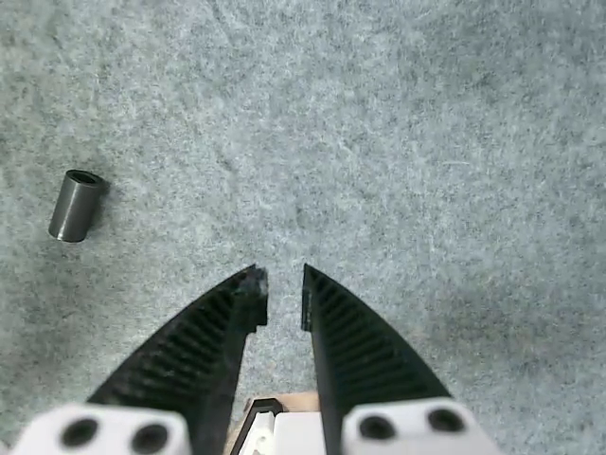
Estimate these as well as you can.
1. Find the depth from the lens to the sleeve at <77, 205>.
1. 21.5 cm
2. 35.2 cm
1. 21.5 cm
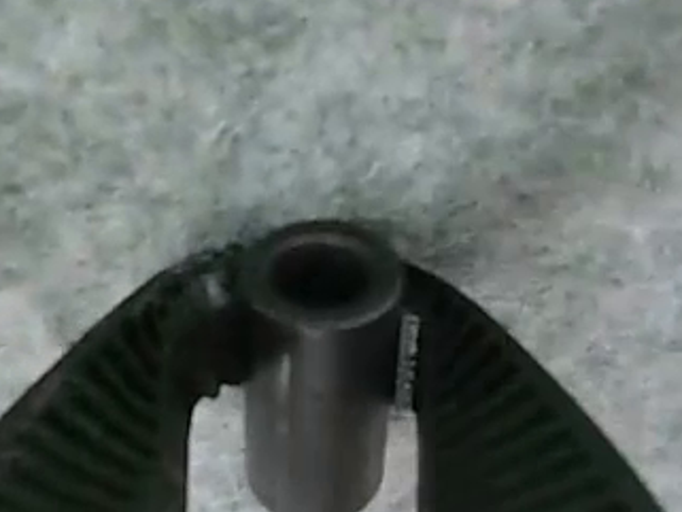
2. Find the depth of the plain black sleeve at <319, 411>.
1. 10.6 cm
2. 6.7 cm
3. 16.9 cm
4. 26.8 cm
1. 10.6 cm
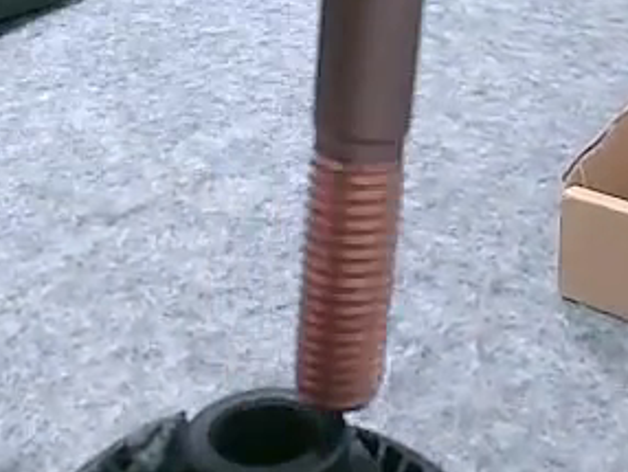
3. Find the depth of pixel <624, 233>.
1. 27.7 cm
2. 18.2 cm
1. 27.7 cm
